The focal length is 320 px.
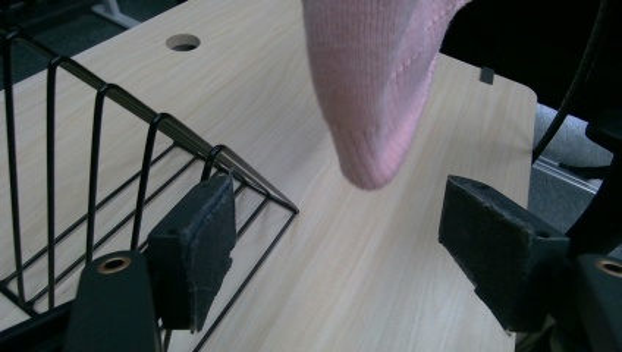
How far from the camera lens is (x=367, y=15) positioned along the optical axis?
0.318ft

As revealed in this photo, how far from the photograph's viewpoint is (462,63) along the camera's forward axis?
54.5 cm

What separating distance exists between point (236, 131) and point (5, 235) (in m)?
0.232

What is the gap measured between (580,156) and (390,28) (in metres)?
1.777

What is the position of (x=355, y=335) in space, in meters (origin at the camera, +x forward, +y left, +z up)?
(0.262, -0.037, -0.131)

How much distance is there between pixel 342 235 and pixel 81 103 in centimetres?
34.6

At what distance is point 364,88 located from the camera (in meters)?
0.110

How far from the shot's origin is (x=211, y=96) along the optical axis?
416 millimetres

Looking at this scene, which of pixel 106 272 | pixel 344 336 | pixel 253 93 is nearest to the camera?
pixel 106 272

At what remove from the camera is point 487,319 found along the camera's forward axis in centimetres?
28.3

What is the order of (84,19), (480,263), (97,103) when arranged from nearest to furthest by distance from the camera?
(480,263) < (97,103) < (84,19)

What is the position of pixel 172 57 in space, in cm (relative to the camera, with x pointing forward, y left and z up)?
(45.6, 20.0, 17.1)

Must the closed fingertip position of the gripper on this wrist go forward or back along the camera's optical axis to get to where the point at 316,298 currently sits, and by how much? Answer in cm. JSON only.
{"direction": "forward", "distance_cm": 16.2}

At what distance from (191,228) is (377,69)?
78mm

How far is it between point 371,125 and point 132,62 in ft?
1.447

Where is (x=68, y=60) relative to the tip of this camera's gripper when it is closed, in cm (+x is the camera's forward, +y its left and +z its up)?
(3.6, 12.5, 6.2)

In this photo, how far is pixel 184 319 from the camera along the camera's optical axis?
7.0 cm

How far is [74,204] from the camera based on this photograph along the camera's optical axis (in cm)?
30.0

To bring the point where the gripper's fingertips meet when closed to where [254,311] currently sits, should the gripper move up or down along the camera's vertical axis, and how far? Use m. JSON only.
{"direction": "down", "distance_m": 0.105}

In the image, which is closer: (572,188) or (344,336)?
(344,336)

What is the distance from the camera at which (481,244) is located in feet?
0.264

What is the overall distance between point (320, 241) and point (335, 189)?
2.53 inches

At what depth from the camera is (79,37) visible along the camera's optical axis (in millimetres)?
1609

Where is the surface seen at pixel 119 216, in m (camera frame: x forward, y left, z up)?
(0.298, 0.180, -0.038)

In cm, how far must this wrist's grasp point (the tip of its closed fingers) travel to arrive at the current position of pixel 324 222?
21.2

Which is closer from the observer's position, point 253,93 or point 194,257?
point 194,257

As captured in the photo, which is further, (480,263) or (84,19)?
(84,19)
